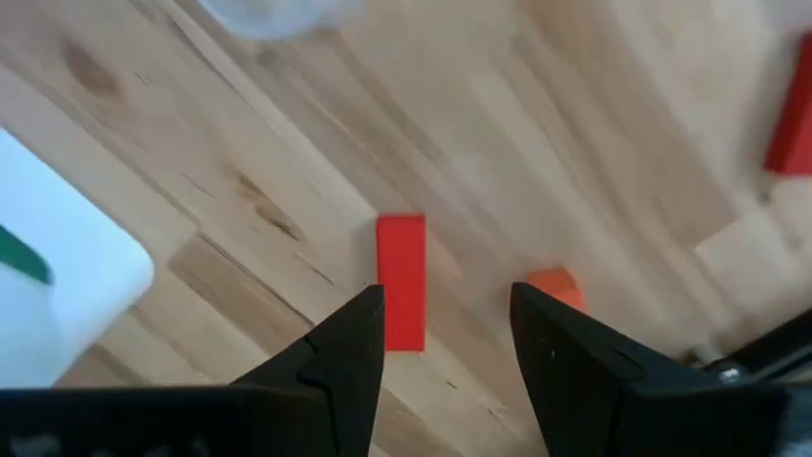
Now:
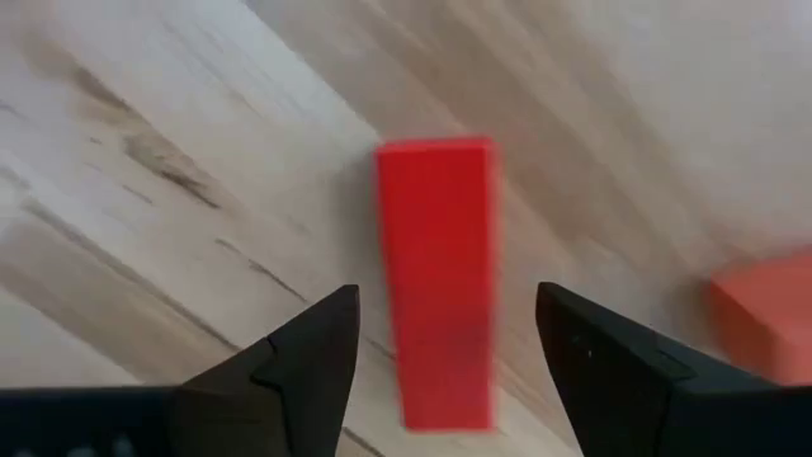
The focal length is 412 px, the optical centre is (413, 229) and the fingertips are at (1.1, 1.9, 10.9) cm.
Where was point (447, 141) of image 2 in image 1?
[406, 216]
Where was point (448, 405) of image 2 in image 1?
[403, 338]
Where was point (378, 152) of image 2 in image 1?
[377, 221]
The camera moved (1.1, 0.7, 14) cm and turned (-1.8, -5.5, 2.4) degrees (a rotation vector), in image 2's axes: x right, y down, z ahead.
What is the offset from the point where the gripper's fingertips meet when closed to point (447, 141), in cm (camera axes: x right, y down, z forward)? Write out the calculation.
Same point in image 1: (406, 216)
Lens distortion: small
Corrected for the turn = (406, 216) rotated by (1.8, 5.5, -2.4) degrees = (445, 202)
Shift in y = 202 - 141 = 61 px
Pixels from centre = 202 - 229 = -27 px
Depth = (focal length · move down - pixels from centre · move ahead) / shift = (412 · 0.7 - (-27) · 14) / 61 = (288.4 - (-378)) / 61 = 666.4 / 61 = 10.9 cm
Right of the camera = (x - centre x) · depth / focal length = (447 - 413) · 10.9 / 412 = 0.9 cm
Down from the camera = (y - centre y) · depth / focal length = (141 - 229) · 10.9 / 412 = -2.3 cm
From the fingertips = (right, down, depth) - fingertips = (0.9, -2.3, 10.9) - (1.1, 1.9, 10.9) = (-0.2, -4.2, 0.0) cm
If I closed now, would that point be between the fingertips? no
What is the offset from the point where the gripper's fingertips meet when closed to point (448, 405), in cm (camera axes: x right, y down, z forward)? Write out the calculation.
Same point in image 1: (403, 338)
Lens distortion: small
Corrected for the turn = (403, 338) rotated by (1.8, 5.5, -2.4) degrees = (447, 324)
Shift in y = 324 - 405 = -81 px
Pixels from centre = 324 - 229 = 95 px
Depth = (focal length · move down - pixels from centre · move ahead) / shift = (412 · 0.7 - 95 · 14) / (-81) = (288.4 - 1330) / (-81) = -1041.6 / (-81) = 12.9 cm
Right of the camera = (x - centre x) · depth / focal length = (448 - 413) · 12.9 / 412 = 1.1 cm
Down from the camera = (y - centre y) · depth / focal length = (405 - 229) · 12.9 / 412 = 5.5 cm
From the fingertips = (right, down, depth) - fingertips = (1.1, 5.5, 12.9) - (1.1, 1.9, 10.9) = (0.0, 3.6, 2.0) cm
If I closed now, would that point be between the fingertips? no
